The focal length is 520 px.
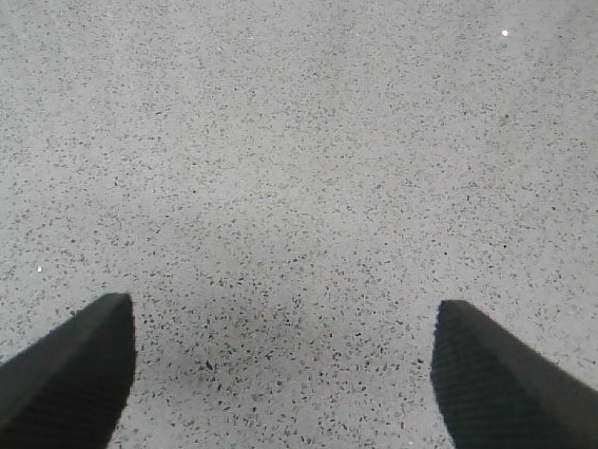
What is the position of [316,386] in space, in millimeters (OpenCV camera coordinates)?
(10, 89, 290)

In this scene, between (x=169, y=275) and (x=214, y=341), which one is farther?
(x=169, y=275)

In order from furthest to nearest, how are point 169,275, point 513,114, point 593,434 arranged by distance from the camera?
point 513,114, point 169,275, point 593,434

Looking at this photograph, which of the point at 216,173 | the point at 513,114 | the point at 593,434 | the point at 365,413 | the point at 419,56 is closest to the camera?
the point at 593,434

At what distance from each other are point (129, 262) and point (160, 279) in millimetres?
24

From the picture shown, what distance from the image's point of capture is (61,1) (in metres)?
0.452

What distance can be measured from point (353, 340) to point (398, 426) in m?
0.050

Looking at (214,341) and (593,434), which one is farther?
(214,341)

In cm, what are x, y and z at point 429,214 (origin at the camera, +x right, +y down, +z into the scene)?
(8.9, -0.7, 35.7)

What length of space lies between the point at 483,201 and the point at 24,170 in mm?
318

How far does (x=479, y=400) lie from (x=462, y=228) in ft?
0.882

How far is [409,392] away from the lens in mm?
292

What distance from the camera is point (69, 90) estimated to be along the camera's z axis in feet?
1.299

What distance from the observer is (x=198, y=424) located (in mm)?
275

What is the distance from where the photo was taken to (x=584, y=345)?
31.6cm

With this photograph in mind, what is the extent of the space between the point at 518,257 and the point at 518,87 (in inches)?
6.48

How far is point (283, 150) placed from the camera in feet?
1.242

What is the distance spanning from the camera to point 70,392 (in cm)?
8.5

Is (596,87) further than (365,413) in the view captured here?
Yes

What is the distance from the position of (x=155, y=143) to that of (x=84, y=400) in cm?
30.4

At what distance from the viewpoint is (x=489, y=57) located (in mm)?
451

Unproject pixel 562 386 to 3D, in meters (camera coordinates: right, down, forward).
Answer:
(0.041, 0.025, 0.083)

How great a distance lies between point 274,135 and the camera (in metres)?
0.386
